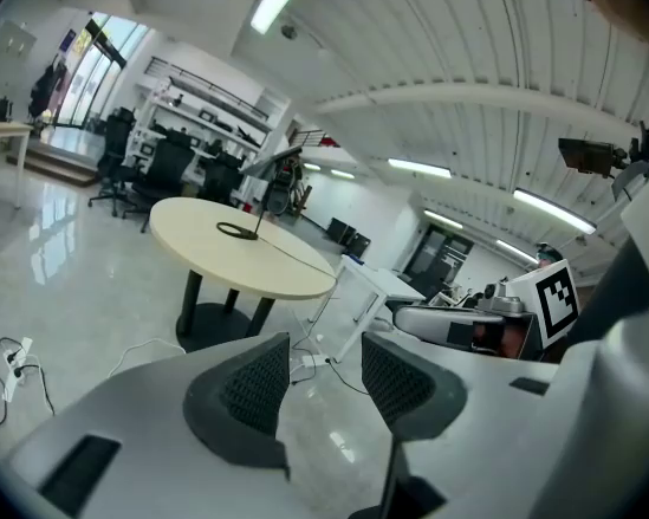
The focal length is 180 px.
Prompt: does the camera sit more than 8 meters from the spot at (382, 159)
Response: nope

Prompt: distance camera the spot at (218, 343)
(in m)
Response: about 0.96 meters

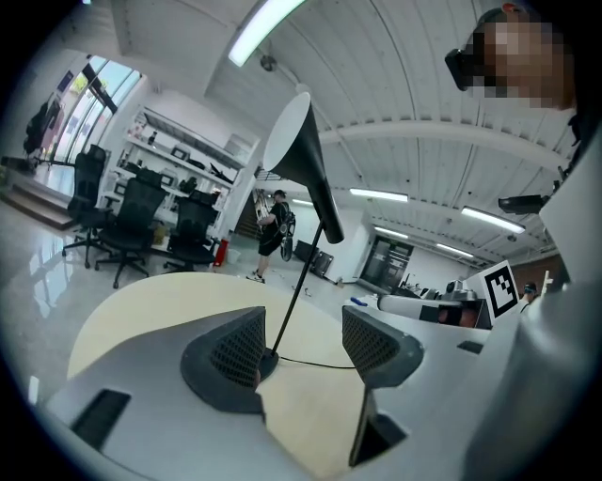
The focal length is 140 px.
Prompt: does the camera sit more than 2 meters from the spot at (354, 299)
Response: nope

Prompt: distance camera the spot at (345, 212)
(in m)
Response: about 4.88 meters

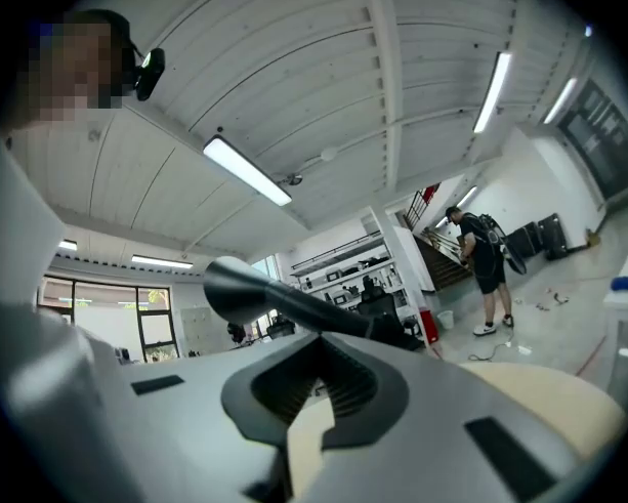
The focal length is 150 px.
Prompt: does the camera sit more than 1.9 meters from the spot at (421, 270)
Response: yep

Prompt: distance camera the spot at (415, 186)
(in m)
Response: about 2.55 meters

